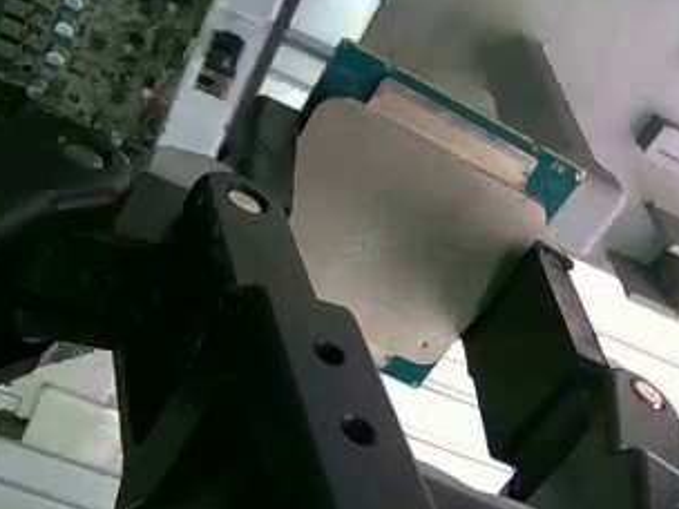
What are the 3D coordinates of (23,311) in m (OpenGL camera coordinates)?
(-0.036, -0.006, -0.100)

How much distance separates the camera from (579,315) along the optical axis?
136mm

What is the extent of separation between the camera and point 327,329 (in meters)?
0.09

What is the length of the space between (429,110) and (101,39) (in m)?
0.30

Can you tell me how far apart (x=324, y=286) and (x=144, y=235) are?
0.163 feet

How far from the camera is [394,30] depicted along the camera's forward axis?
0.41 metres

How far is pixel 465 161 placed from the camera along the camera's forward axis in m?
0.14

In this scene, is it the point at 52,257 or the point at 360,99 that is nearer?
the point at 52,257

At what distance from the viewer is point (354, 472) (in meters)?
0.07

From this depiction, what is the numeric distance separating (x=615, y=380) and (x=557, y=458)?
0.52 inches

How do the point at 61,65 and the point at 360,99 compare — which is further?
the point at 61,65

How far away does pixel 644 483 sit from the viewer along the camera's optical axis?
0.311ft

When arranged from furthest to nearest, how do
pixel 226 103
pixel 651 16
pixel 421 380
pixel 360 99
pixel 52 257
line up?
1. pixel 651 16
2. pixel 226 103
3. pixel 421 380
4. pixel 360 99
5. pixel 52 257

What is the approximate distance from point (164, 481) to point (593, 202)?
0.23 m

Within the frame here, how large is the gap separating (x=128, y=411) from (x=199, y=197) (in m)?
0.03

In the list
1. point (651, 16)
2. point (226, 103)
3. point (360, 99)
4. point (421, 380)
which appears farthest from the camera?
point (651, 16)

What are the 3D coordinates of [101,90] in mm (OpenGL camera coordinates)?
(-111, 77, -414)

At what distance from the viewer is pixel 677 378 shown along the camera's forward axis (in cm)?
52.6

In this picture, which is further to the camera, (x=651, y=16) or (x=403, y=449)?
(x=651, y=16)

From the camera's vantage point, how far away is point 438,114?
0.14 m

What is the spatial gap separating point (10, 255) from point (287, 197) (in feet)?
0.13

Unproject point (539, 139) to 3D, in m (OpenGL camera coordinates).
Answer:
(0.076, 0.044, -0.335)

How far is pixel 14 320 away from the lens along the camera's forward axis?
3.93 inches
